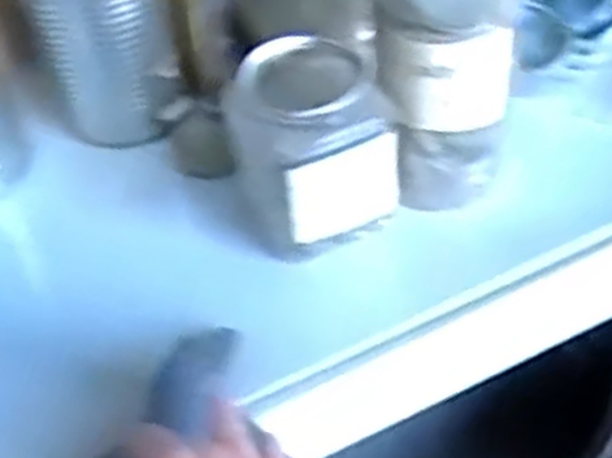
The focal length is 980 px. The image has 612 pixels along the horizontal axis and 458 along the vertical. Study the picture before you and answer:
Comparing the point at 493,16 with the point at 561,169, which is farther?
the point at 561,169

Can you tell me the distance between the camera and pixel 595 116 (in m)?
0.516

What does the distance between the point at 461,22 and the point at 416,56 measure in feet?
0.084

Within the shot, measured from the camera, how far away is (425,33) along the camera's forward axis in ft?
1.325

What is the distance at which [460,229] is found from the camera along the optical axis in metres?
0.511

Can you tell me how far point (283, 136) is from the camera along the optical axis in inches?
16.66

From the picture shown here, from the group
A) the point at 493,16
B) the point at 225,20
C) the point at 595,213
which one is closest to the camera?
the point at 493,16

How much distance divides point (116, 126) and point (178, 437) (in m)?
0.225

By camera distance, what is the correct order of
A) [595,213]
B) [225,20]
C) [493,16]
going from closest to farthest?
[493,16], [595,213], [225,20]

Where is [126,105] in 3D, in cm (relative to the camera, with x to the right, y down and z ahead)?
(-9.6, -6.6, 53.2)

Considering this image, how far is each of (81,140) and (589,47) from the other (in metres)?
0.279

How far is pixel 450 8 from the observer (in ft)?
1.303

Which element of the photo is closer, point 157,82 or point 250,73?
point 250,73

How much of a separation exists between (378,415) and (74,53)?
24.0cm

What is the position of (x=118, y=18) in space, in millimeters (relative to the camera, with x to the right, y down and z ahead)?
(-93, -105, 494)

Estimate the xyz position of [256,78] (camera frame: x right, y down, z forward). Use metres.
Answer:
(-0.022, -0.067, 0.434)

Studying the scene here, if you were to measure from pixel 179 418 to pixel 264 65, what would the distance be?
158 mm

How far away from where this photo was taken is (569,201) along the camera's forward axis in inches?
19.57

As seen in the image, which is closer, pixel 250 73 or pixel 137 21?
pixel 250 73

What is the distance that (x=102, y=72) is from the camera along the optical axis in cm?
51.9

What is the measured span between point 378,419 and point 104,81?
0.227 metres

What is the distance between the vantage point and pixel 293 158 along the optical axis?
0.424 meters

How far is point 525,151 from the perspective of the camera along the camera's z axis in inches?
20.35
